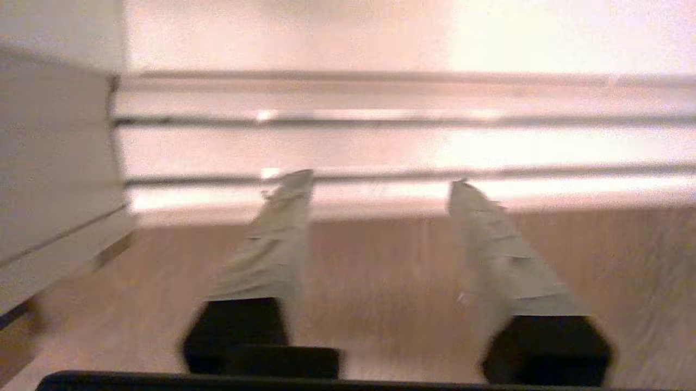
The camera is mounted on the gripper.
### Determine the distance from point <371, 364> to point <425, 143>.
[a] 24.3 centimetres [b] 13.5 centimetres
a

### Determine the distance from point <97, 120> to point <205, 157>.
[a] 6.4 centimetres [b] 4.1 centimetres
a

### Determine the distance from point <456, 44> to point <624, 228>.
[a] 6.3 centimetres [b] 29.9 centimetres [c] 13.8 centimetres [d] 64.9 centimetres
b

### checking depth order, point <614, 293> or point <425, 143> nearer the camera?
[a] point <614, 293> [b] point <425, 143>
b

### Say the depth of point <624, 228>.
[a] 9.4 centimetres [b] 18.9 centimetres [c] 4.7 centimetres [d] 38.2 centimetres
d

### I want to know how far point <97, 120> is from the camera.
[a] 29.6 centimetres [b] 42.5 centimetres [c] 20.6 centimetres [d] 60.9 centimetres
c

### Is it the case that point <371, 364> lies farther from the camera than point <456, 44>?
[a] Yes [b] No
a

